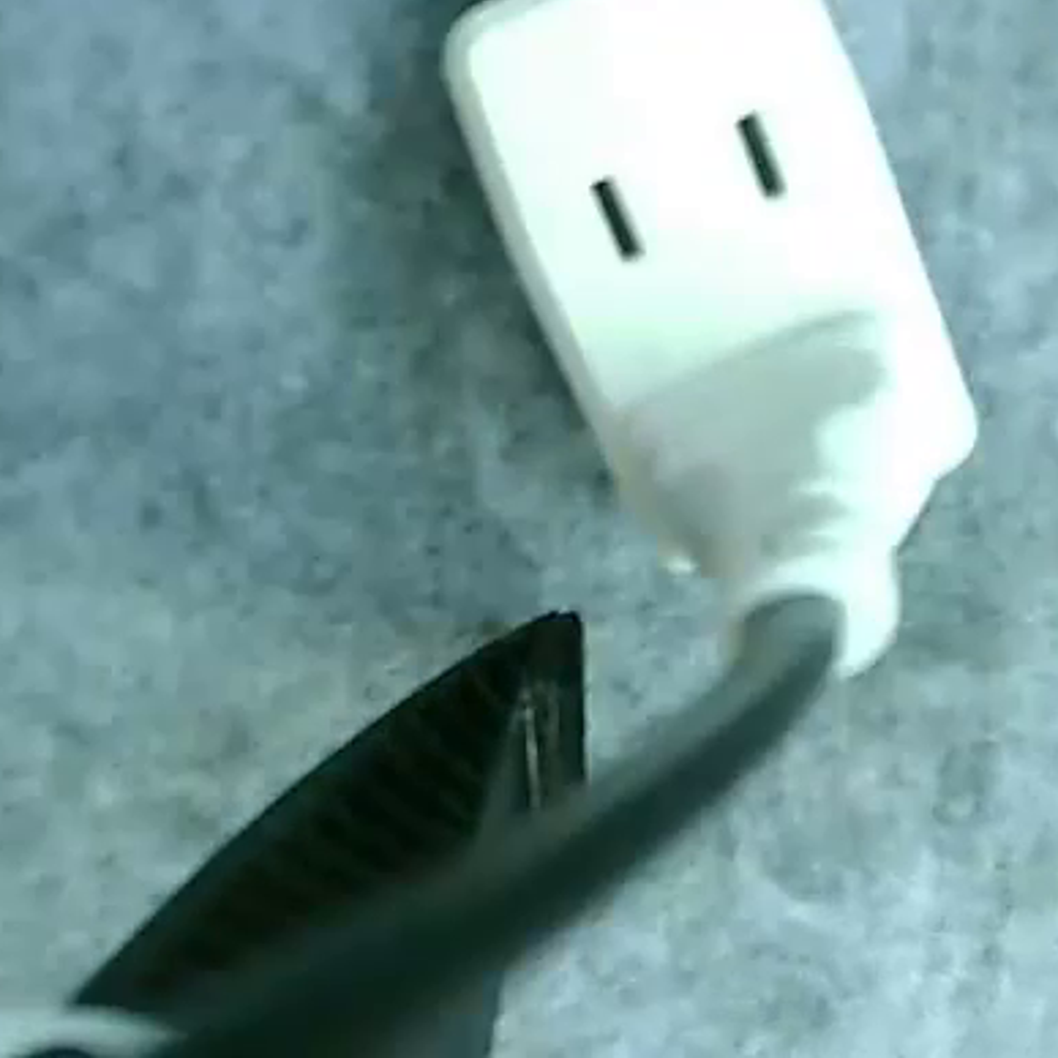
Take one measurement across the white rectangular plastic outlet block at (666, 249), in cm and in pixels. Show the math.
Real size ≈ 3.3 cm
Opposite edges: (534, 303), (886, 162)
Size in pixels = √((886 - 534)² + (303 - 162)²) = 379 px
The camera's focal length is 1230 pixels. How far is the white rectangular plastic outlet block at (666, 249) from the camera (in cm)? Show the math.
Depth = focal length · real size / size in pixels = 1230 · 3.3 / 379 = 10.7 cm
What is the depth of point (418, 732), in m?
0.102
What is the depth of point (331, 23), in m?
0.107
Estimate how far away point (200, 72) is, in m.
0.106
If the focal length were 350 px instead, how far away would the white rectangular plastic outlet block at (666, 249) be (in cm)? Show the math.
Depth = focal length · real size / size in pixels = 350 · 3.3 / 379 = 3.0 cm
